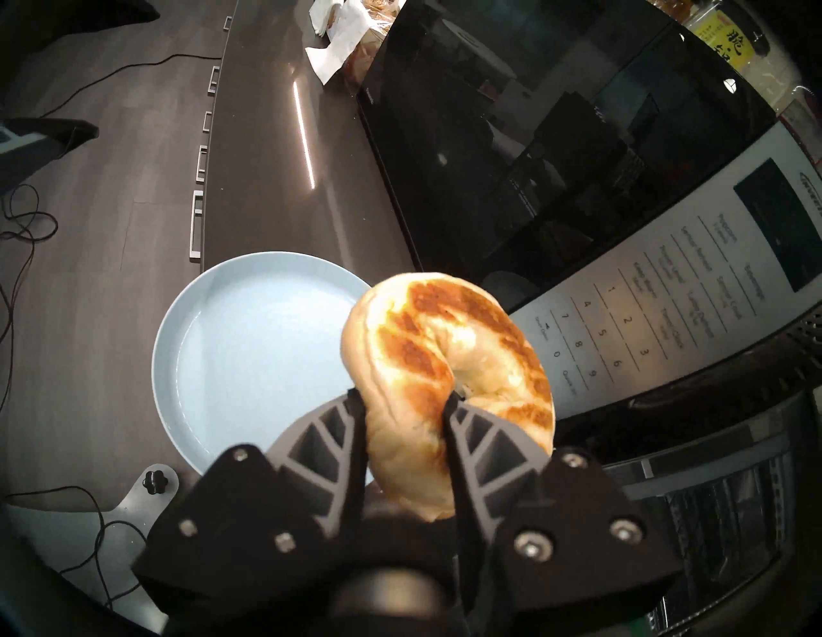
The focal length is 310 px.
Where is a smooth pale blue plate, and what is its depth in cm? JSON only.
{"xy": [249, 356], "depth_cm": 21.1}
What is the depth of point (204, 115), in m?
1.439
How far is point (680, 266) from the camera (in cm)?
14.8
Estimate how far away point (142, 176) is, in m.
1.122
